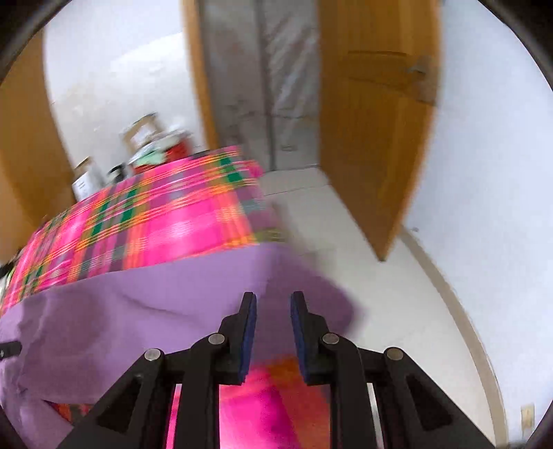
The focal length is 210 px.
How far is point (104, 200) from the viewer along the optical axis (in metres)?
0.36

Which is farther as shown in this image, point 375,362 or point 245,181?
point 245,181

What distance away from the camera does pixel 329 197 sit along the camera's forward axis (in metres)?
1.47

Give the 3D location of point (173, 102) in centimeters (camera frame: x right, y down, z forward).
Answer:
(-56.1, -77.5, 88.4)

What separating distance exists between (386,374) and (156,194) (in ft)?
1.33

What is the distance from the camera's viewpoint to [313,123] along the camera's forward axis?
1.46 m

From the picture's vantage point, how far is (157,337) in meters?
0.16

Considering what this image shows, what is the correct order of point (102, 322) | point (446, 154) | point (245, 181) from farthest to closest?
point (446, 154), point (245, 181), point (102, 322)

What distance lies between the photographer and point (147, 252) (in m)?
0.24

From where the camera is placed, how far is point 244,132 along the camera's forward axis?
1.39 meters

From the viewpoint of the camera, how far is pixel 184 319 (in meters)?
0.18

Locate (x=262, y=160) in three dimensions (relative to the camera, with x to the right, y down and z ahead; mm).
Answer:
(-102, -663, 1609)

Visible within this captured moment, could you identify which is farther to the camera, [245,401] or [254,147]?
[254,147]

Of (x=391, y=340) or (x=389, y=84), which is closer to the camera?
(x=389, y=84)

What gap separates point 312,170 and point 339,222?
0.67m

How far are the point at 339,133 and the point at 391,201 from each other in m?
0.61

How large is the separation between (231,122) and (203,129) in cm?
33.8

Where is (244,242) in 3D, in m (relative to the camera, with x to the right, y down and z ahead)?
(-0.035, -0.001, 0.245)

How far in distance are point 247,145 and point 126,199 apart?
1306mm

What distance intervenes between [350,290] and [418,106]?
0.86 metres

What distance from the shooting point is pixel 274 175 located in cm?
170.9

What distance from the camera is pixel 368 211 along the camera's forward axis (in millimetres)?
1076

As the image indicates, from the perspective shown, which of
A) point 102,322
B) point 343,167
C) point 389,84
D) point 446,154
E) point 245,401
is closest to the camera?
point 245,401
